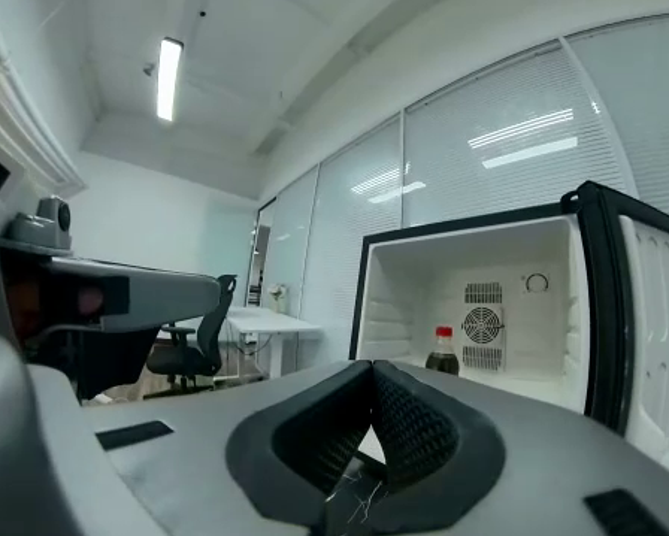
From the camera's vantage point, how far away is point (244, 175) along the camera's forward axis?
379.1 cm

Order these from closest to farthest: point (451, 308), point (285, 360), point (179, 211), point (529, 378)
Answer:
1. point (529, 378)
2. point (451, 308)
3. point (285, 360)
4. point (179, 211)

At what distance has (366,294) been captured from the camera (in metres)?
0.46

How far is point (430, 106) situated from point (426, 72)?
353 mm

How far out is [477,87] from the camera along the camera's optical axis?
87.1cm

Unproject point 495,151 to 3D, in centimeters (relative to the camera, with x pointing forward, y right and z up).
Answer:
(81.0, 74.5, 54.8)

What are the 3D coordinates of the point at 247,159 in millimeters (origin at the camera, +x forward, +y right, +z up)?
(3804, -1649, 1947)

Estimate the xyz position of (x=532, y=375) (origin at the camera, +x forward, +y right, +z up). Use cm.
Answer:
(33.7, 39.3, -23.5)

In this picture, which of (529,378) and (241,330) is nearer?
(529,378)

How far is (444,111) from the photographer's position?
3.457ft

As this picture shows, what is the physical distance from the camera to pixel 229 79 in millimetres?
2219

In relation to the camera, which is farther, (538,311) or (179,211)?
(179,211)

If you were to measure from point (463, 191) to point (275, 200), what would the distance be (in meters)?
2.82

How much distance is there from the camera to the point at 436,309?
1.769ft

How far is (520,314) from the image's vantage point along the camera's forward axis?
15.03 inches

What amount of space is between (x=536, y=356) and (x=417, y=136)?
1.35 metres

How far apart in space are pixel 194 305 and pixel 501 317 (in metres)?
0.53

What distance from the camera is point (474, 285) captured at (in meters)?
0.47

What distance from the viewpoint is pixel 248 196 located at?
3.84m

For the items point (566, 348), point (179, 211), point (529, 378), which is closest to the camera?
point (566, 348)

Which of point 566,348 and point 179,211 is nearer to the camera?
point 566,348

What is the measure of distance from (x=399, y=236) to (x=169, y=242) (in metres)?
3.82

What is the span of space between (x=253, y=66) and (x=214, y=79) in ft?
1.95
